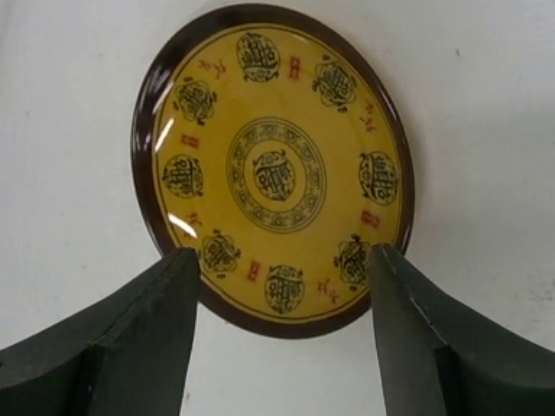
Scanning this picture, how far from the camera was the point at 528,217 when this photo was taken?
0.214 m

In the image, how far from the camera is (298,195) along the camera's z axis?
26.0cm

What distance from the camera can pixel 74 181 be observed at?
1.179 feet

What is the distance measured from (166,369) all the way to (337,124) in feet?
0.487

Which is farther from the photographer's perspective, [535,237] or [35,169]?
[35,169]

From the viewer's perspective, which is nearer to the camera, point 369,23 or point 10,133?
point 369,23

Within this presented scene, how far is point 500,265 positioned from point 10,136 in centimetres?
31.9

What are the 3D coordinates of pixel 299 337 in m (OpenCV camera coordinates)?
(0.011, 0.059, 0.264)

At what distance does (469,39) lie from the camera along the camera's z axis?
0.210 meters

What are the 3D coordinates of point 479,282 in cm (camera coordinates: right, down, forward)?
(8.3, 3.0, 23.2)

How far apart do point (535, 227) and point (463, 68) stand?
67 mm

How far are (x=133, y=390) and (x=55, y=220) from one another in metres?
0.312

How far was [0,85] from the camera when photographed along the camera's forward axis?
377 mm

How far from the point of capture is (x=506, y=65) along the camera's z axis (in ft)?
0.671

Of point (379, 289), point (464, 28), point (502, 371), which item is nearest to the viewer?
point (502, 371)

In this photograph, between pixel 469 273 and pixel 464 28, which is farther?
pixel 469 273

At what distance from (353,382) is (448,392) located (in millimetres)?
221

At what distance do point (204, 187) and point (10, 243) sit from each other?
0.203 meters

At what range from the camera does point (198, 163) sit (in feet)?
0.945

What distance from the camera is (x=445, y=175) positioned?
228 mm

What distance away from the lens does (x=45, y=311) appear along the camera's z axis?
1.355 ft

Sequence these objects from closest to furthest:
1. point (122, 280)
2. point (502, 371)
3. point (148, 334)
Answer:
point (502, 371) < point (148, 334) < point (122, 280)

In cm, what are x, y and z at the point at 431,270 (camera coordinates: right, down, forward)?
(6.6, 2.7, 24.2)
